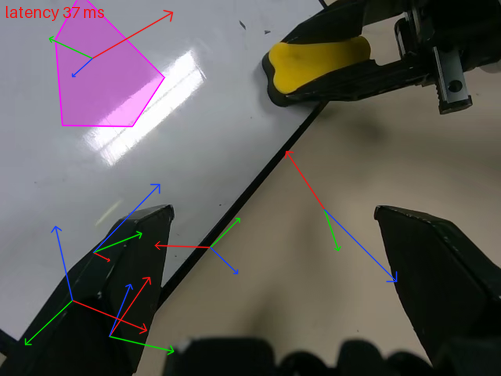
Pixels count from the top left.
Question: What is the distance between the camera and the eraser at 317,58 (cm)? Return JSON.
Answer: {"result_cm": 17.9}

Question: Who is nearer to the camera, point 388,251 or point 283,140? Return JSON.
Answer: {"result": "point 388,251"}

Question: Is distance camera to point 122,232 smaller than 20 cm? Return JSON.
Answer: {"result": true}

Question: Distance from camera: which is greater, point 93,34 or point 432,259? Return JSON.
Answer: {"result": "point 93,34"}

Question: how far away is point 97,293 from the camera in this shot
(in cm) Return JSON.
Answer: {"result_cm": 5.8}

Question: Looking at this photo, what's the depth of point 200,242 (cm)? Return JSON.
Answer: {"result_cm": 15.3}

